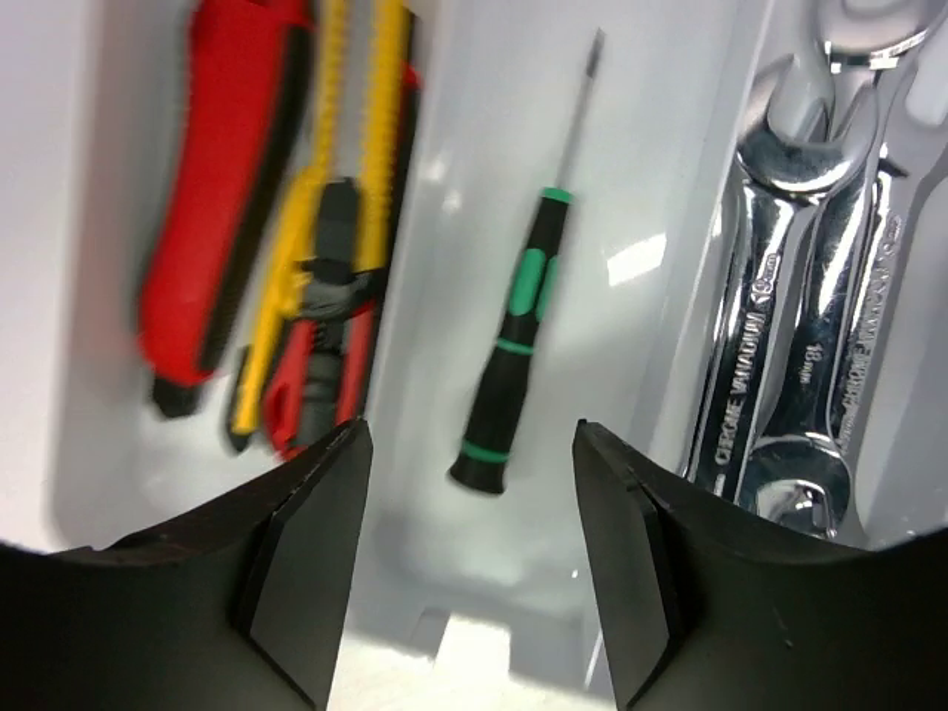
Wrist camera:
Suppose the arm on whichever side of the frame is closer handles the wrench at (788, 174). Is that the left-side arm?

No.

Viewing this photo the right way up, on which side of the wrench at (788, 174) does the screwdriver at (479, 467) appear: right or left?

Left.

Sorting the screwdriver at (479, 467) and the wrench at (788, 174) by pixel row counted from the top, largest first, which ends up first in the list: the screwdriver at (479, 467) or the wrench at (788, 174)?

The screwdriver.

